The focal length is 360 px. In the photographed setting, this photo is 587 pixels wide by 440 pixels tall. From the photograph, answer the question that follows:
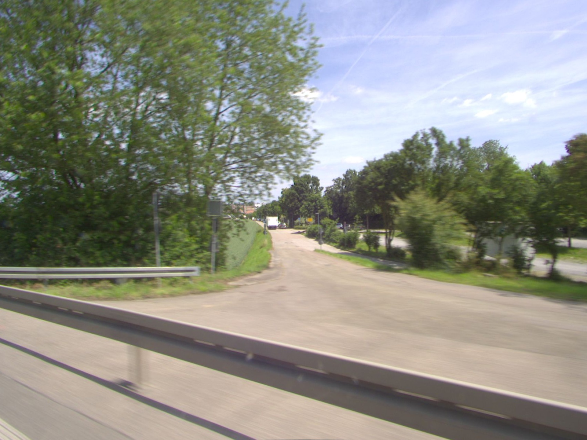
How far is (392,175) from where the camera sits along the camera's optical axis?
102ft

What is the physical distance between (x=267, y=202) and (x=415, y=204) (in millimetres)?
7237

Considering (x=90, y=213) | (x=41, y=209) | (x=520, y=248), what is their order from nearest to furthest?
(x=41, y=209) → (x=90, y=213) → (x=520, y=248)

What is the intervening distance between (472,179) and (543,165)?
180 feet

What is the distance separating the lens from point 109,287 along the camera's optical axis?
36.8 ft

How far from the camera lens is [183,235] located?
14.1 meters

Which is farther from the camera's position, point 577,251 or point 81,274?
point 577,251

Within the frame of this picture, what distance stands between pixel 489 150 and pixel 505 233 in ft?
187

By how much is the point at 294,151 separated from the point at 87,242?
9.85m

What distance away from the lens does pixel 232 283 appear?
44.4ft

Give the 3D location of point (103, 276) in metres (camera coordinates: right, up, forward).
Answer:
(-5.70, -1.64, 10.95)

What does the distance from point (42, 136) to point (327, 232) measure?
4584cm

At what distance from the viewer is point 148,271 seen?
11.5 meters

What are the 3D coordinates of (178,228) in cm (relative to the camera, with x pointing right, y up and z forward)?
(-450, -35, 1430)

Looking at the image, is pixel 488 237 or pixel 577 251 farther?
pixel 577 251

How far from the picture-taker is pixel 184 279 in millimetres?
12890

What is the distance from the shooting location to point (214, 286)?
12009 mm

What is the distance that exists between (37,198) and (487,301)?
49.1 ft

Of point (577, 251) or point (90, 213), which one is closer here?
point (90, 213)

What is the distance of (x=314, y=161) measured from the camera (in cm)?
1902

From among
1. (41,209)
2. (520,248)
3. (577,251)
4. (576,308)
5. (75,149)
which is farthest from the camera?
(577,251)

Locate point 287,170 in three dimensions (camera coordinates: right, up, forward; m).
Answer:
(-0.27, 2.39, 18.17)

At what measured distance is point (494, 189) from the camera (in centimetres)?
2363
